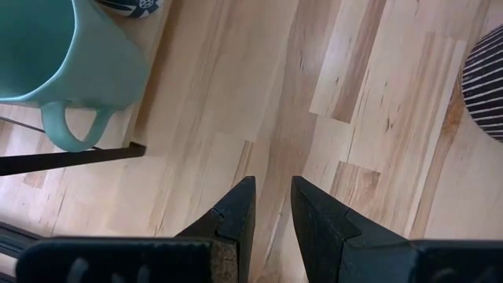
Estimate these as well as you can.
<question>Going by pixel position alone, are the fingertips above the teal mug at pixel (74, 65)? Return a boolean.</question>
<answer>False</answer>
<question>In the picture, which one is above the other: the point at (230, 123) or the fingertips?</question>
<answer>The point at (230, 123)</answer>
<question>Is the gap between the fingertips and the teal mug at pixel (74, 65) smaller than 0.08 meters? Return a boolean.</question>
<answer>False</answer>
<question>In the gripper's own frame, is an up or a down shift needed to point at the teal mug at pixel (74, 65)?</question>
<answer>Up</answer>
